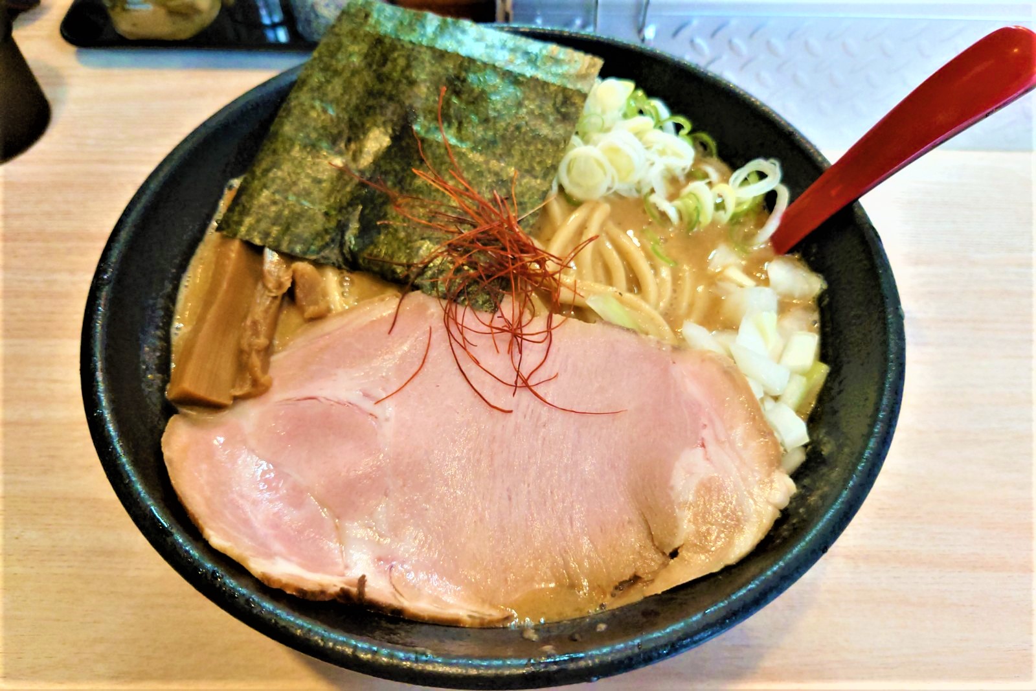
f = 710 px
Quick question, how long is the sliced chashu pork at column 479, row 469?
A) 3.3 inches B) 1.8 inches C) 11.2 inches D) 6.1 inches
D)
